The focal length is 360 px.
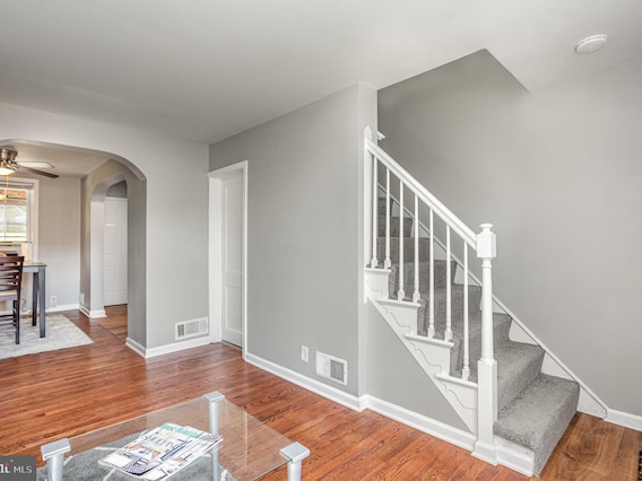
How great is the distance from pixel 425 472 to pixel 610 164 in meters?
2.29

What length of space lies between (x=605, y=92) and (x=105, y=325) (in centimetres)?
622

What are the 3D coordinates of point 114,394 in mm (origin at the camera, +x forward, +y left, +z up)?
(2937, 1682, -1258)

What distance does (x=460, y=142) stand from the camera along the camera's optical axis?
3.24 metres

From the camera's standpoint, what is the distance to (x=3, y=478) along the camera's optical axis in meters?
1.62

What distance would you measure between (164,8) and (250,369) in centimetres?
295

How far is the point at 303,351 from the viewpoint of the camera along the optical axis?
3.10 metres

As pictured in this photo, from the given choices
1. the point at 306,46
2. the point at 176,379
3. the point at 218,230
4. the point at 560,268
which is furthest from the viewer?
the point at 218,230

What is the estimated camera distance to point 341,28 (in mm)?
2012

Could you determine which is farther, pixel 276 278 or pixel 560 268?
pixel 276 278

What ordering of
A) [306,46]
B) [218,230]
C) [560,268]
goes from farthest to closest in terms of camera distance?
[218,230]
[560,268]
[306,46]

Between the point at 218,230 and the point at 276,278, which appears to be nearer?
the point at 276,278

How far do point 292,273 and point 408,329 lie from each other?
1.18 m

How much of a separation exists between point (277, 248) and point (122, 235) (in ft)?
16.3

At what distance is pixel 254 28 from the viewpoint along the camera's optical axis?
201cm

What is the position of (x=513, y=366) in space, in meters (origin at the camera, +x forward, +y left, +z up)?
(2.40, -1.28, -0.84)

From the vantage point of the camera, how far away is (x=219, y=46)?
219cm

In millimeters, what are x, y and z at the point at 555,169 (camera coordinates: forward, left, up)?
(2655, -1719, 517)

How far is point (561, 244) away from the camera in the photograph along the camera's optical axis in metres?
2.64

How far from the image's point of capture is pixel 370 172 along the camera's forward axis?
2.74 m

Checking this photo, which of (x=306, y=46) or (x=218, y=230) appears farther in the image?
(x=218, y=230)

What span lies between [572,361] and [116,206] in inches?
289

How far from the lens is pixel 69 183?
6.36 m
